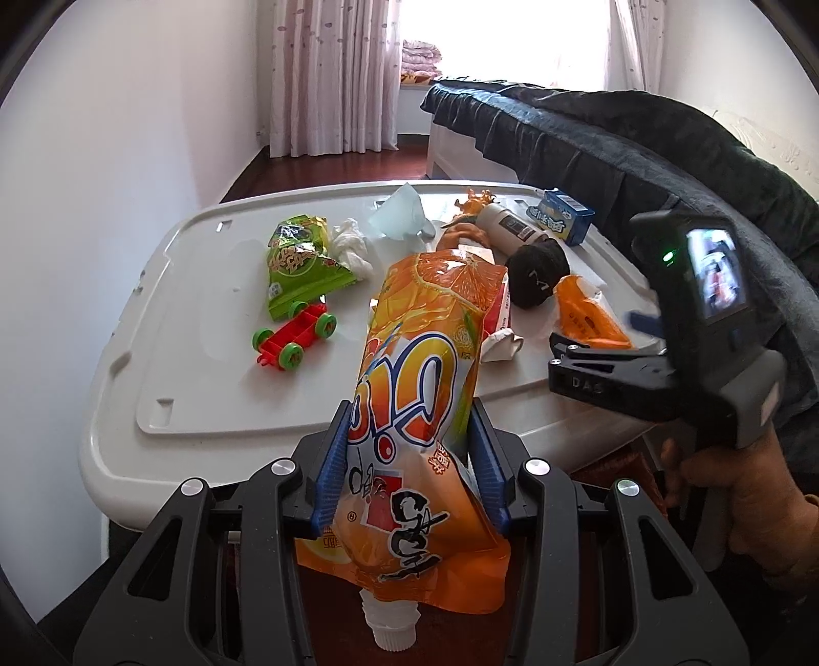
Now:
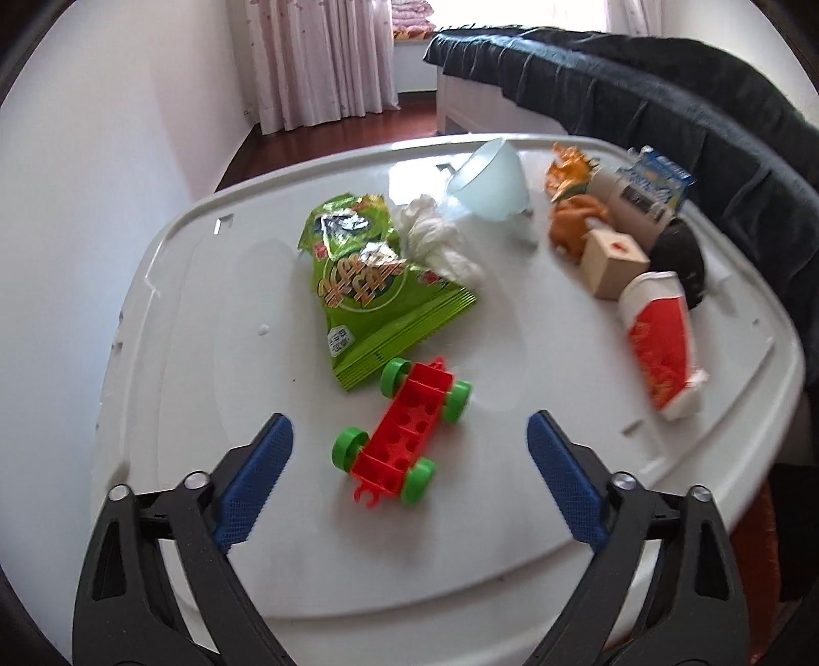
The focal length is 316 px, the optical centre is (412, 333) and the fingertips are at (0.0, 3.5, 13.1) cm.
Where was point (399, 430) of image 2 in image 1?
[291, 336]
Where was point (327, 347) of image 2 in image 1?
[268, 295]
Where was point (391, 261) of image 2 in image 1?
[310, 251]
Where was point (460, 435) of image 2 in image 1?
[327, 346]
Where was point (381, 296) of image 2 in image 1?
[300, 269]
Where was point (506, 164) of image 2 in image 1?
[401, 201]
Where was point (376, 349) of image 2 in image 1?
[293, 298]
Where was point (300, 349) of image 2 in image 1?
[255, 299]
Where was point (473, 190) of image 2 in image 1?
[379, 218]
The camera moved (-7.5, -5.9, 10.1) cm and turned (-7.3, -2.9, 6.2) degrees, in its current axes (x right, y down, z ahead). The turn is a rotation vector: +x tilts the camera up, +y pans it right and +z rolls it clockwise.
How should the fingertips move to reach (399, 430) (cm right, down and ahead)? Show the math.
Match in image 1: (291, 336)
Lens distortion: small
Without the rotation = (291, 336) rotated by (7.3, 2.9, -6.2) degrees = (307, 308)
Disparity in y = 308 - 430 = -122 px
Pixels from centre = 308 - 333 = -25 px
Depth = (focal length · move down - pixels from centre · move ahead) / disparity = (316 · (-5.9) - (-25) · 10.1) / (-122) = (-1864.4 - (-252.5)) / (-122) = -1611.9 / (-122) = 13.2 cm
Right of the camera ≈ -0.6 cm
Down from the camera ≈ 4.2 cm
Offset = (right, down, depth) - fingertips = (-0.6, 4.2, 13.2) - (0.0, 3.5, 13.1) = (-0.6, 0.7, 0.1) cm
Is that point where the fingertips would close? yes
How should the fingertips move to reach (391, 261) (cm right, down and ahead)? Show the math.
Match in image 1: (310, 251)
Lens distortion: too large to triangulate
Depth by eye ≈ 15.2 cm
Right of the camera = (x - centre x) · depth / focal length = (391 - 412) · 15.2 / 316 = -1.0 cm
Down from the camera = (y - centre y) · depth / focal length = (261 - 333) · 15.2 / 316 = -3.5 cm
Offset = (right, down, depth) - fingertips = (-1.0, -3.5, 15.2) - (0.0, 3.5, 13.1) = (-1.0, -7.0, 2.1) cm
Is that point where the fingertips would close? no
